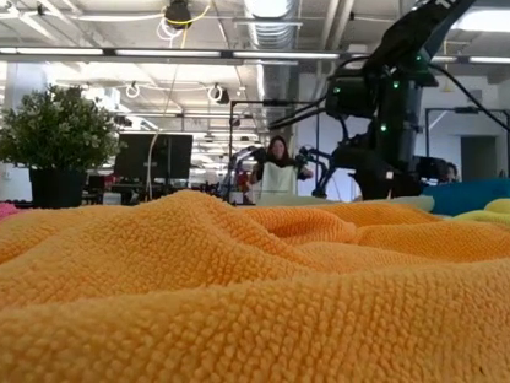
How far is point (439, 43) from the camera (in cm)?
55.6
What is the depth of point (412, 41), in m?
0.528
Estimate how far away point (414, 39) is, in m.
0.526
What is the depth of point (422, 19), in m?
0.528
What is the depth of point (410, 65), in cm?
54.7
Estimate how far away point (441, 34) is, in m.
0.544
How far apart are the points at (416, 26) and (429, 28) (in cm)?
1.8
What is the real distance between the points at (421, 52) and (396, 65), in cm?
3.5
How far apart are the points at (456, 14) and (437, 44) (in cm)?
4.4
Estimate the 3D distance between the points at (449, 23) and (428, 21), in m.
0.036
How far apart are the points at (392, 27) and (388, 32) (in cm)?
0.9
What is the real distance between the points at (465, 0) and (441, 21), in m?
0.038
